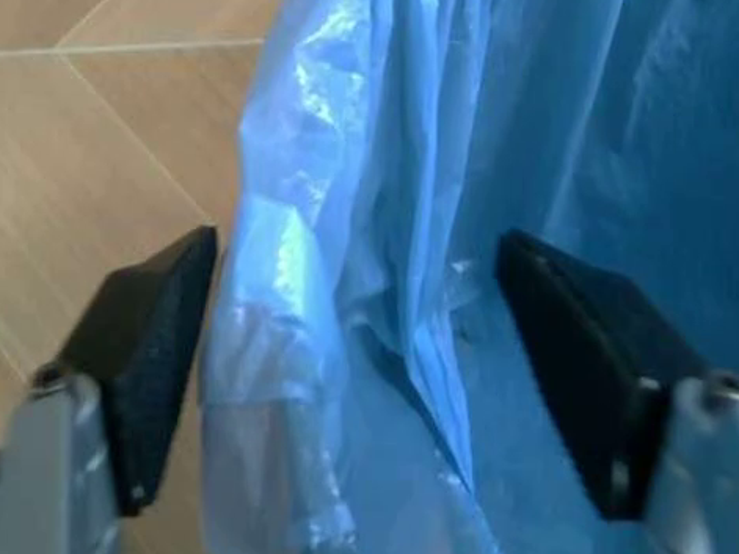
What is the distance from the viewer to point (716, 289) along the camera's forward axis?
24.2 centimetres

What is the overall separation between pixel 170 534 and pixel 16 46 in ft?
1.048

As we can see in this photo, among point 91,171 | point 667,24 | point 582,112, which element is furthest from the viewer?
point 91,171

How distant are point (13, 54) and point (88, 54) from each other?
0.061m

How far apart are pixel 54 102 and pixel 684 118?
41.2cm

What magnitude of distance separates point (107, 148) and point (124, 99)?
3.5 centimetres

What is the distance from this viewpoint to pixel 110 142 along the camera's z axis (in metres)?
0.372

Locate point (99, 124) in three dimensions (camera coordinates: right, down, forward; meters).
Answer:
(-0.211, -0.089, 0.376)

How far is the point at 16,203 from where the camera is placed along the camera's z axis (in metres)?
0.349

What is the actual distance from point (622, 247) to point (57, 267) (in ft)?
1.156

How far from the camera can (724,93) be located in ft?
0.693

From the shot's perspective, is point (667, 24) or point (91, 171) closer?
point (667, 24)

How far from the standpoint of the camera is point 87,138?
1.218ft

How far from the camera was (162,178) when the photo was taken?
37.0 cm

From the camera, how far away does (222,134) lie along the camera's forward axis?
38.8cm

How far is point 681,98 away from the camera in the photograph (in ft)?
0.722

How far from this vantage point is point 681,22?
206 mm

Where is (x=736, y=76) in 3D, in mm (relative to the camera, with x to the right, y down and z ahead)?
(138, -57, 206)

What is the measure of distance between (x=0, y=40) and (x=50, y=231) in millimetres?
146

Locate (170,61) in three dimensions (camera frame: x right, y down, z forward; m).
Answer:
(-0.164, -0.132, 0.399)

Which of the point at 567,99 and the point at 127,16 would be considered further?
the point at 127,16

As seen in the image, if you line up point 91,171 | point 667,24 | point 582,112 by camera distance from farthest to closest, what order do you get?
point 91,171 > point 582,112 > point 667,24

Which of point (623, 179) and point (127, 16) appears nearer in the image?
point (623, 179)
